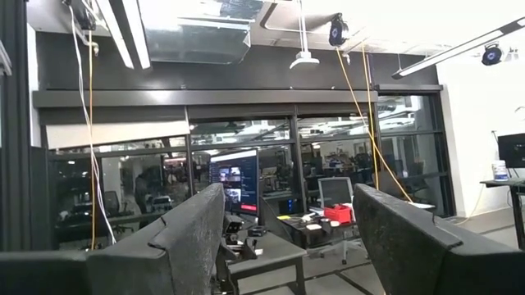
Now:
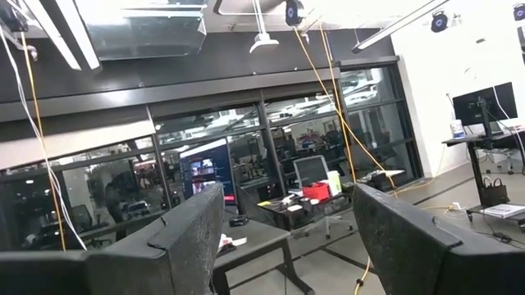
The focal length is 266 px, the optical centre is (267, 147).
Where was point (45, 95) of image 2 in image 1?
[99, 87]
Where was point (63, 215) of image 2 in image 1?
[97, 198]
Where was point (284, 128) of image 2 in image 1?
[313, 144]
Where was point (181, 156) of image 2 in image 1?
[212, 160]
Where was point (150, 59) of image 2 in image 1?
[195, 64]
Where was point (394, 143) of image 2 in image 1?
[426, 175]
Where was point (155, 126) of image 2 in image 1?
[189, 127]
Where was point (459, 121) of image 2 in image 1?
[503, 162]
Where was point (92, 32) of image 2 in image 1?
[148, 36]
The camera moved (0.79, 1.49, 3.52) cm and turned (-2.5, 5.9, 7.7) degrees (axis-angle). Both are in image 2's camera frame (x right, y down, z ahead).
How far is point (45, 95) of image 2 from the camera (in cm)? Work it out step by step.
In image 1: (99, 87)
Lens distortion: small
Corrected for the turn = (99, 87) rotated by (2.5, -5.9, -7.7) degrees = (48, 97)
Parallax in x = 48 − 45 = 3 px, too small to triangulate
Depth by eye ≈ 277.8 cm
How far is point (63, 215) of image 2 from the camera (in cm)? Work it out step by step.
In image 1: (97, 198)
Lens distortion: small
Corrected for the turn = (97, 198) rotated by (2.5, -5.9, -7.7) degrees = (66, 215)
Parallax in x = 66 − 63 = 3 px, too small to triangulate
Depth by eye ≈ 288.2 cm
